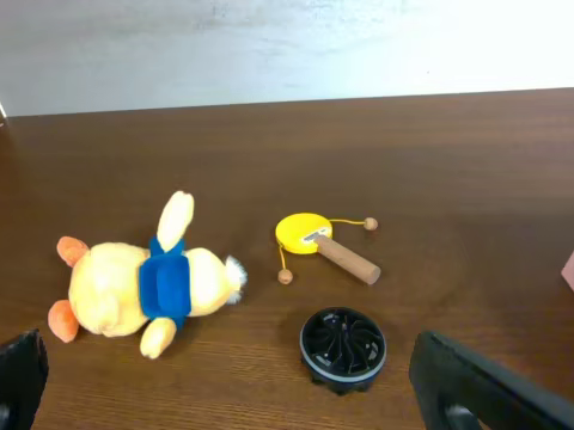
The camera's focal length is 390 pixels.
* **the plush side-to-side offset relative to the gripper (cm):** left 4.6
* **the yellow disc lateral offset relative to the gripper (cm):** right 6.1
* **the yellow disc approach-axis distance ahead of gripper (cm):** 23.7
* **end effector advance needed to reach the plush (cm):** 14.4
